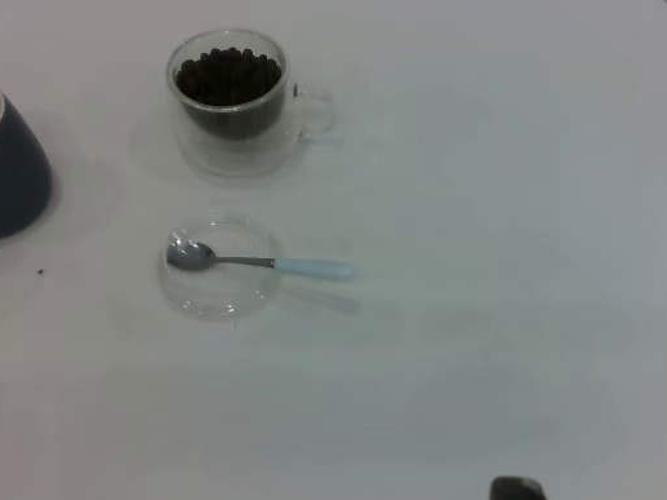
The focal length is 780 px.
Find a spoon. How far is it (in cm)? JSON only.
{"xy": [190, 255], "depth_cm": 56.1}
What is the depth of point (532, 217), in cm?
59.7
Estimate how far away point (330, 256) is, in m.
0.574
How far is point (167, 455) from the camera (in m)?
0.491
